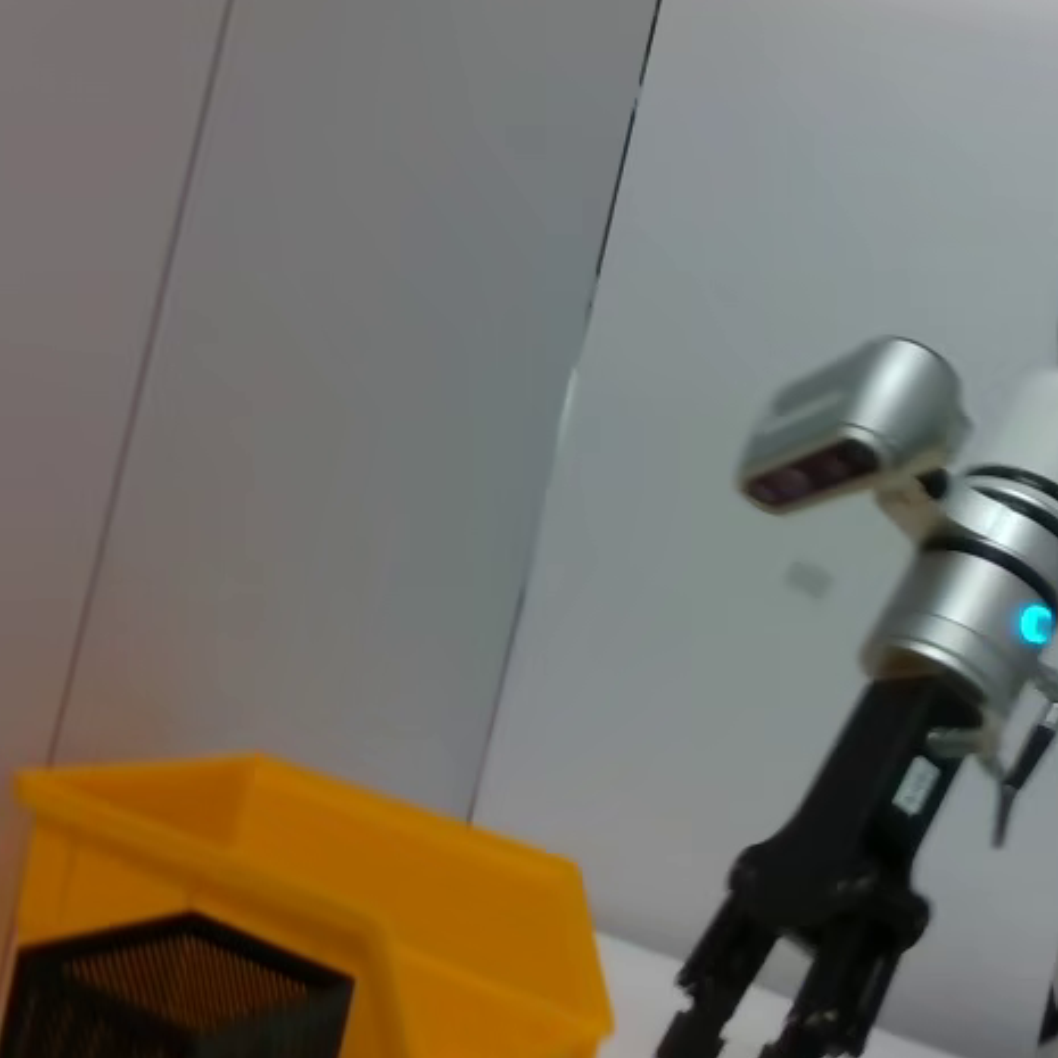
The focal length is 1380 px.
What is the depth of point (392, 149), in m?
0.72
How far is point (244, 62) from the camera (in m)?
0.61
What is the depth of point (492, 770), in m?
0.97
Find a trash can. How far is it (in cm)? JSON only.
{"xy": [306, 893], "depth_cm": 49.1}
